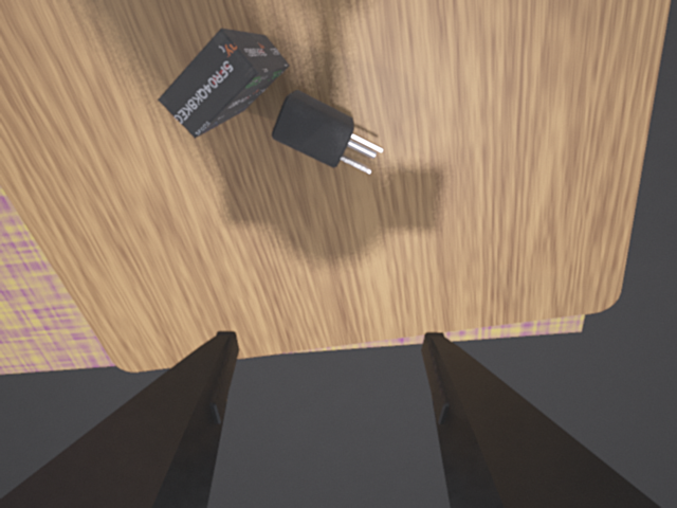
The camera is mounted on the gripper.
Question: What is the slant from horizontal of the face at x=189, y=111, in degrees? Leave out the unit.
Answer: 0

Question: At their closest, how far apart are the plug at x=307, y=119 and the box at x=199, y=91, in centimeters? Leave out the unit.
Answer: 1.1

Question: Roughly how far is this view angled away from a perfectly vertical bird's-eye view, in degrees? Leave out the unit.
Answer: 28

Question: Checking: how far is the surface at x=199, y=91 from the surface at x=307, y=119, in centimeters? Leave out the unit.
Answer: 5.5

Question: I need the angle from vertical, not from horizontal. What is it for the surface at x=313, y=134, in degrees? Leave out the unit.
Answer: 90

